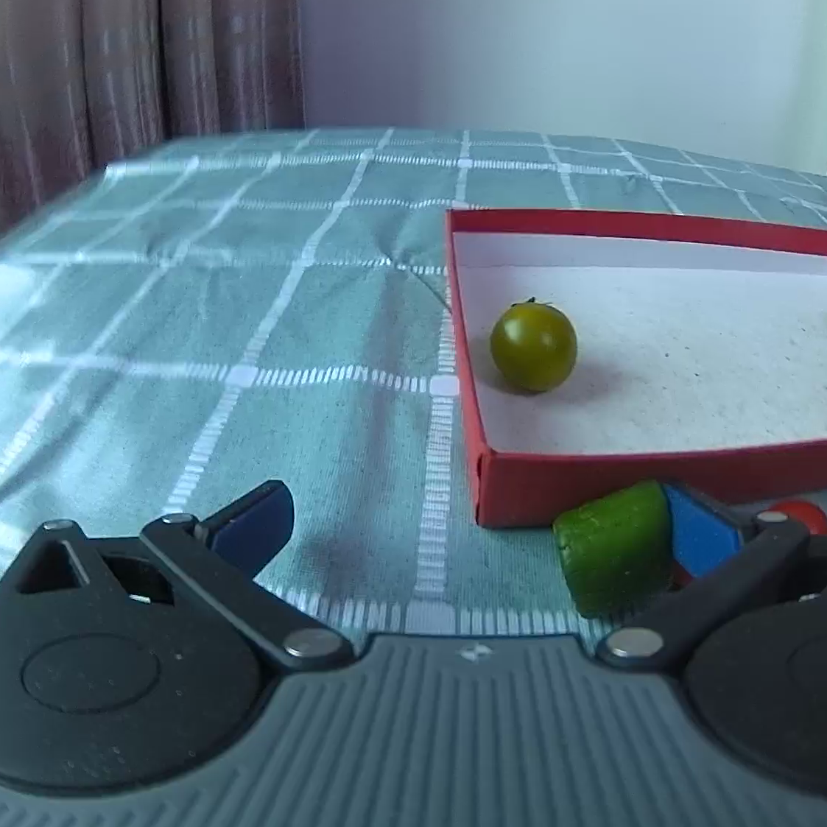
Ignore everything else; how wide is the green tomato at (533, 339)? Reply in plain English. About 3.5 cm across.
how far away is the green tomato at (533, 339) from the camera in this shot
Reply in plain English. The camera is 21.1 cm from the green tomato at (533, 339).
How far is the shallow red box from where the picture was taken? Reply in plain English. It's roughly 24.2 cm from the lens.
